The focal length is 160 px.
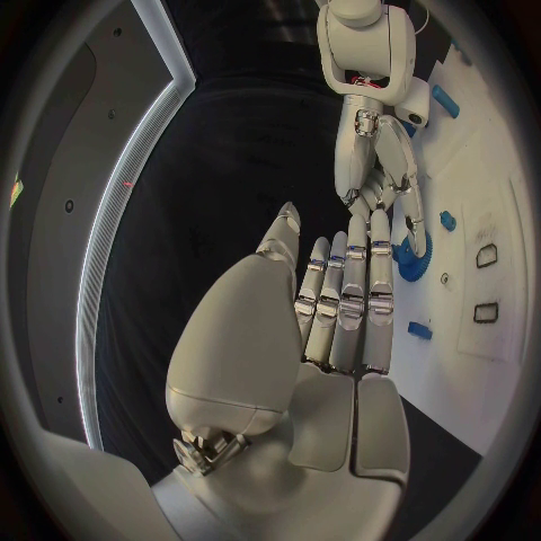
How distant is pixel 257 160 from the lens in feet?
2.107

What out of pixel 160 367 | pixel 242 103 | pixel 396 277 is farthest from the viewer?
pixel 242 103

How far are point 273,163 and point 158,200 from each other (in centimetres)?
70.4

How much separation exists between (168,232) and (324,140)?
2.814 ft

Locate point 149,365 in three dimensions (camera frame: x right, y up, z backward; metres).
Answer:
(-0.658, -0.402, -0.590)

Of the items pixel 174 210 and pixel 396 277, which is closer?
pixel 396 277

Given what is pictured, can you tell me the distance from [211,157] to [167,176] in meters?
0.332

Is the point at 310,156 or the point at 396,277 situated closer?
the point at 396,277

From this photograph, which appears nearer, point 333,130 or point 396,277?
point 396,277

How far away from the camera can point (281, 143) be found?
636 millimetres

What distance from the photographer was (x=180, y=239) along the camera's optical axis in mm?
655

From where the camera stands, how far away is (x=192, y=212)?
0.665 m

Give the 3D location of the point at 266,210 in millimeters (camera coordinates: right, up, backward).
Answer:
(-29, 197, -600)

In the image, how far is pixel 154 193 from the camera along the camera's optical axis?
2.458 ft

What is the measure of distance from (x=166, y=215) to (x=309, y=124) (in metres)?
0.850

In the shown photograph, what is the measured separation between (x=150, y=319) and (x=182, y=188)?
0.583 meters

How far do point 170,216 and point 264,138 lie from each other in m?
0.586

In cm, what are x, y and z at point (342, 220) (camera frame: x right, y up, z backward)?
(26.3, 15.6, -54.3)

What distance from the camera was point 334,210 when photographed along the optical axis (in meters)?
0.552

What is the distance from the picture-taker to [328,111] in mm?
631

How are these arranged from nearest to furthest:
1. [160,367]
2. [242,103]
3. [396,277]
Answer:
[396,277] < [160,367] < [242,103]

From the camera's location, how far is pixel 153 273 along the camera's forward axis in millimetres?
659

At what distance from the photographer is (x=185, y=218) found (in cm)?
66.8
